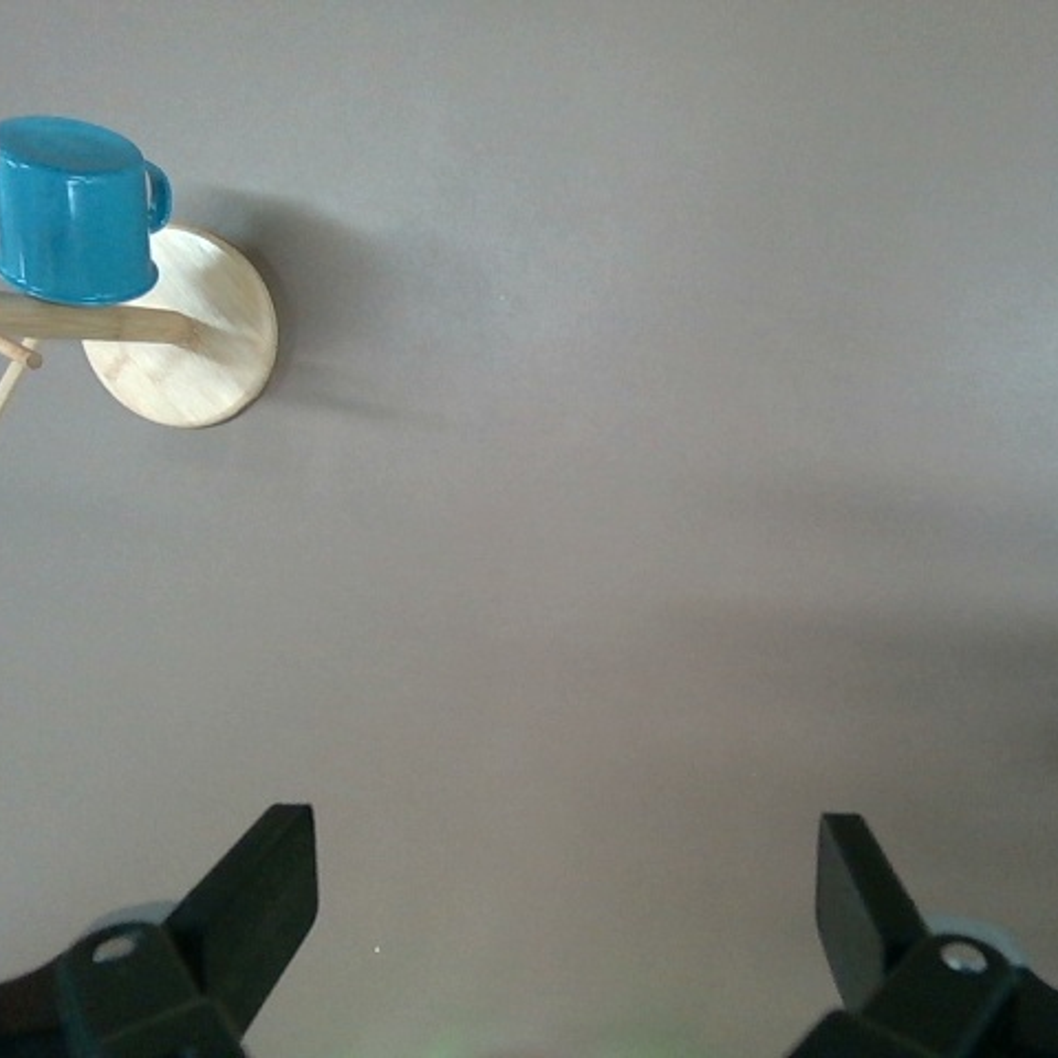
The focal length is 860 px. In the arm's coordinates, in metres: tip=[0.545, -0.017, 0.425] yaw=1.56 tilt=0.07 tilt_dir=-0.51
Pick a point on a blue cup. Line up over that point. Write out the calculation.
Blue cup: at (78, 197)
Where the gripper would land: (629, 532)
Offset right in the picture ≈ -0.257 m
Offset up in the picture ≈ 0.191 m
Picture right, in the arm's axes = (cos(yaw), sin(yaw)) = (cos(1.56), sin(1.56)) = (0.011, 1.000)
Picture up, in the arm's axes = (-sin(yaw), cos(yaw)) = (-1.000, 0.011)
Move = offset right * picture right + offset up * picture up = -0.257 * (0.011, 1.000) + 0.191 * (-1.000, 0.011) = (-0.194, -0.255) m
New position = tip + move = (0.545, -0.017) + (-0.194, -0.255) = (0.351, -0.272) m
Length of the move = sqrt((-0.194)^2 + (-0.255)^2) = 0.320 m
Lined up before moving (within 0.02 m)? 0.320 >= 0.02, so no
